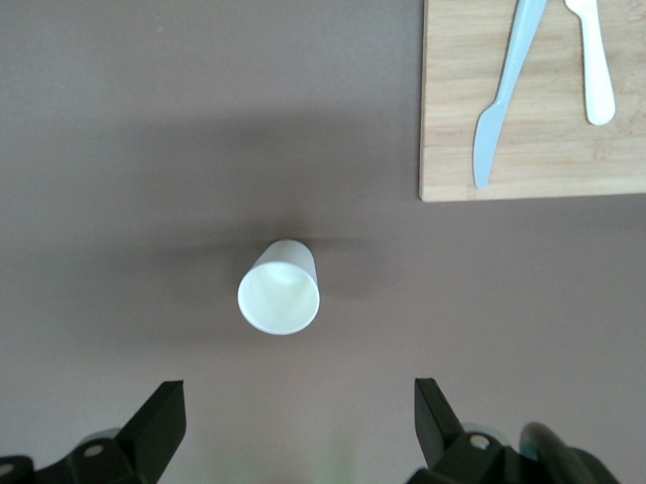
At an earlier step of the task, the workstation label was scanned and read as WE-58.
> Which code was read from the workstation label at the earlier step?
WE-58
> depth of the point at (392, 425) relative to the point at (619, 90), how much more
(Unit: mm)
170mm
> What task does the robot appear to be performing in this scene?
The gripper appears to be approaching a white cup, possibly in order to pick it up.
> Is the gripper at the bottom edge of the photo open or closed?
The gripper is open.
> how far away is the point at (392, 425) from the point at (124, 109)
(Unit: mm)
489mm
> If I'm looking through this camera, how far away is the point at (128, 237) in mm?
427mm
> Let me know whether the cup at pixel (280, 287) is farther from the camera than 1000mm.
Nope
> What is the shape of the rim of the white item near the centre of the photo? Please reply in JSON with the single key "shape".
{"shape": "round"}
